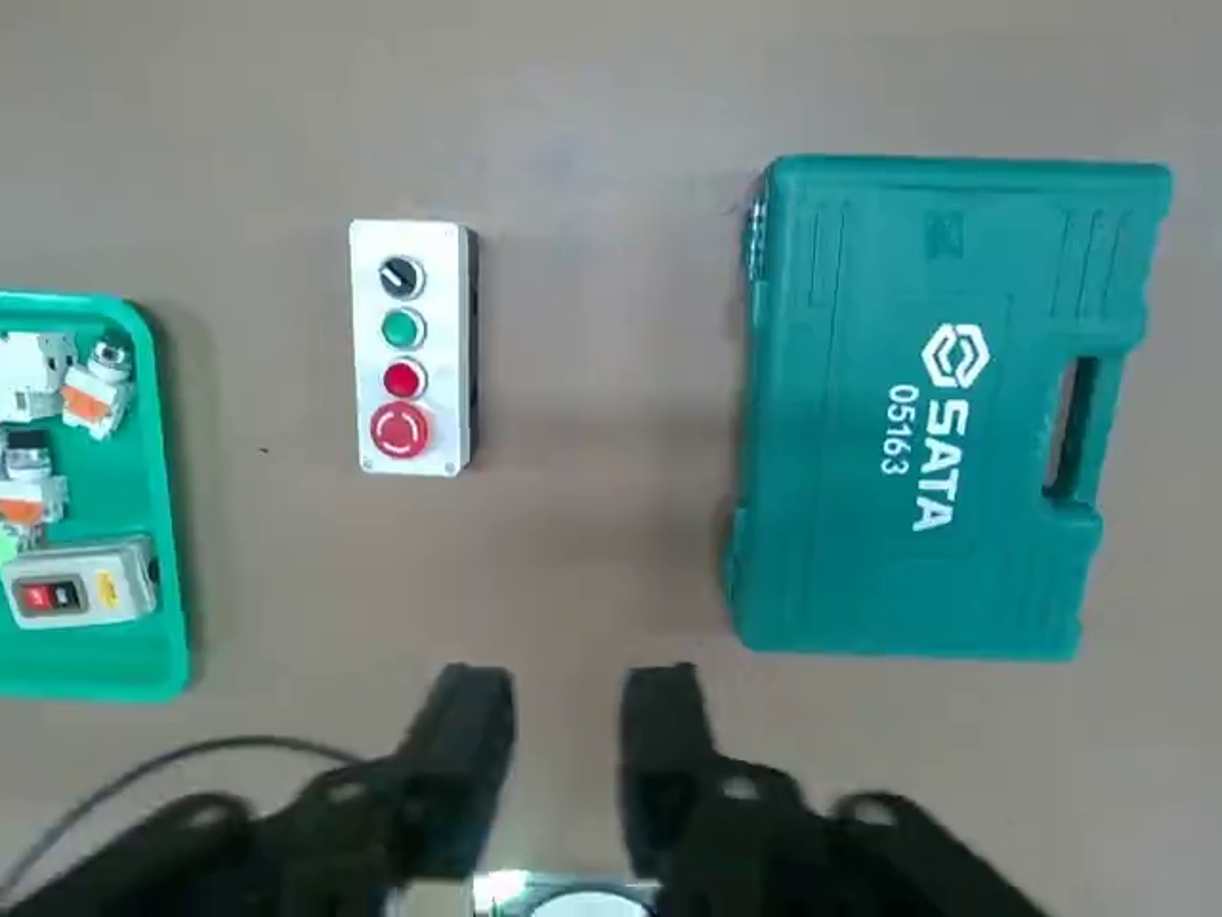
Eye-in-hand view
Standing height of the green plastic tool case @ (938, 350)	7.4 cm.
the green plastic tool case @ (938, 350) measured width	26.2 cm.
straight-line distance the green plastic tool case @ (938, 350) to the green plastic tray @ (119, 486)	62.9 cm.
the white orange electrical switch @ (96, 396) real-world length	7.5 cm.
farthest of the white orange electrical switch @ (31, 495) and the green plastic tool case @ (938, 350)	The white orange electrical switch.
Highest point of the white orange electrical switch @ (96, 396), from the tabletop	2.8 cm.
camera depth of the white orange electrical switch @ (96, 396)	54.9 cm.
